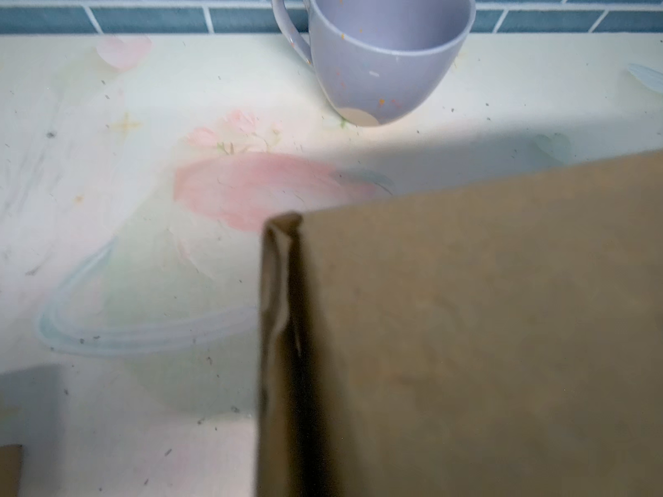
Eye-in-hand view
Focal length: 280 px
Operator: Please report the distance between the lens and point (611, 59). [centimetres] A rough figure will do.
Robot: 35 centimetres
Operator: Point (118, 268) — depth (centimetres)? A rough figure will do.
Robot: 19 centimetres
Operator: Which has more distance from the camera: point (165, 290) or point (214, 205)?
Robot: point (214, 205)
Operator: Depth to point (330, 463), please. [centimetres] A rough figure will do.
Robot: 8 centimetres
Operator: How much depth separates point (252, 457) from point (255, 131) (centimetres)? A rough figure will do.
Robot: 10 centimetres
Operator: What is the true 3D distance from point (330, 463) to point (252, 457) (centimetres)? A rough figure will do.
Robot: 10 centimetres
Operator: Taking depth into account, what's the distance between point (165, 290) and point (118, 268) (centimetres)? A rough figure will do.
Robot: 4 centimetres
